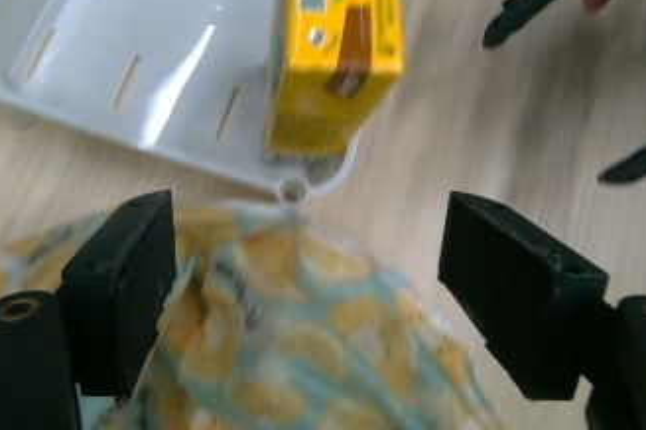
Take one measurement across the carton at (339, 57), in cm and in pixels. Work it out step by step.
Real size ~ 4.1 cm
Endpoints: (280, 57), (402, 57)
Size in the image = 402 - 280 = 122 px
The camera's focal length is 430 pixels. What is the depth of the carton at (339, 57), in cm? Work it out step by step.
Depth = focal length * real size / size in the image = 430 * 4.1 / 122 = 14.5 cm
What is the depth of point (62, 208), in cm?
23.5
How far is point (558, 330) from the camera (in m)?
0.070
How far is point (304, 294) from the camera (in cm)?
18.3
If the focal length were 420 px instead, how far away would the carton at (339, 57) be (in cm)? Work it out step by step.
Depth = focal length * real size / size in the image = 420 * 4.1 / 122 = 14.1 cm
